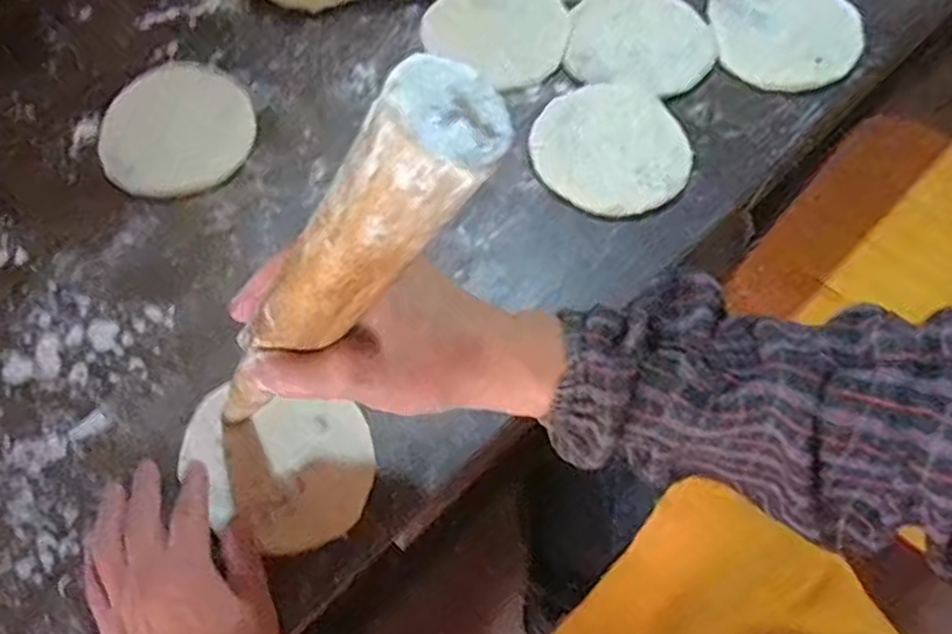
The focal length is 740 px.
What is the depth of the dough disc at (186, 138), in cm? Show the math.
Edge pixels: (98, 133), (256, 133)
True span ≈ 11.6 cm
Apparent span = 256 - 98 = 158 px
Depth = focal length * true span / apparent span = 740 * 11.6 / 158 = 54.3 cm
